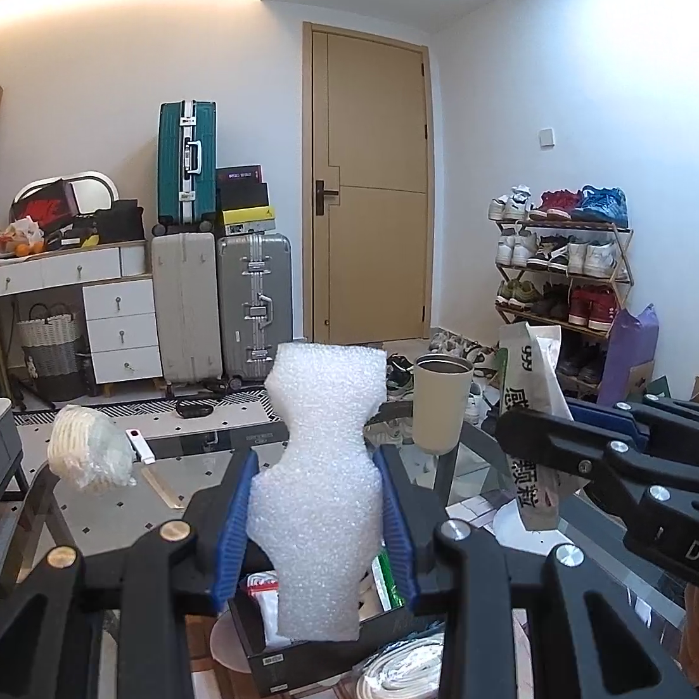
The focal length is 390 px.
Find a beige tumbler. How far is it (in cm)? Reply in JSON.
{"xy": [440, 404], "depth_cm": 49.0}
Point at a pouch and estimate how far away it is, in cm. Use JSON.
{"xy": [531, 391], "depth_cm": 12.5}
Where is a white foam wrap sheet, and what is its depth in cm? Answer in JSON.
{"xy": [322, 473], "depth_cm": 10.4}
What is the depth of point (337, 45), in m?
1.905
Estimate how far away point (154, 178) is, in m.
1.855
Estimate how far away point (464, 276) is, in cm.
236.7
